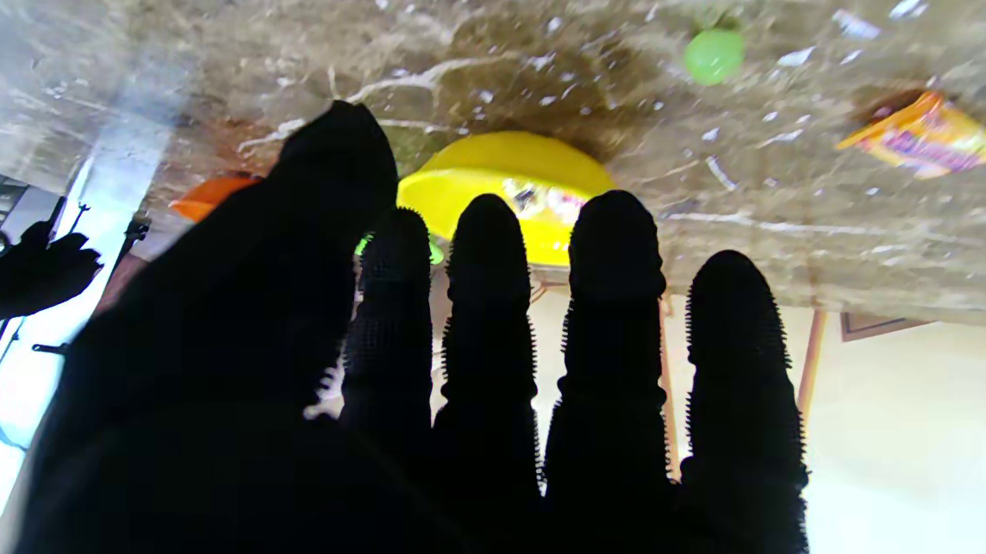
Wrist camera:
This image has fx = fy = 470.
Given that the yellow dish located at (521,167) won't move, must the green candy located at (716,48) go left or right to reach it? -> left
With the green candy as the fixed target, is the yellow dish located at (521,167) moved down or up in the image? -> up
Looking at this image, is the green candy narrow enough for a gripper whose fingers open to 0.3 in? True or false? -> false
